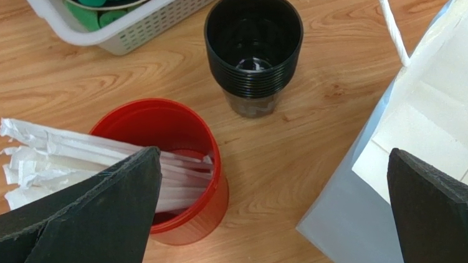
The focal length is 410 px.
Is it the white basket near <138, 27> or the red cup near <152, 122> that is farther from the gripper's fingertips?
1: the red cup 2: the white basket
2
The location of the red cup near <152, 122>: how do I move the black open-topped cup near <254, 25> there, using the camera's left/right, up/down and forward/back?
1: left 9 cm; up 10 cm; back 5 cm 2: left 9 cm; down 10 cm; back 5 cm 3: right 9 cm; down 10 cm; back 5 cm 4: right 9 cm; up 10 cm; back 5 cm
2
